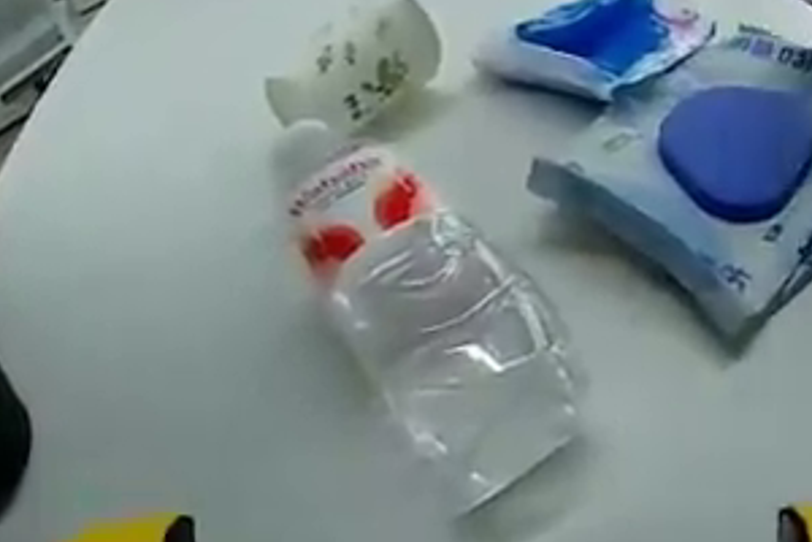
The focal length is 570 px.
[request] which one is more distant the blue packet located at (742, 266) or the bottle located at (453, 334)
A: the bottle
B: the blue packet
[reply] B
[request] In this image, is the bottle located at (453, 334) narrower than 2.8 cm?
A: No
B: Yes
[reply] A
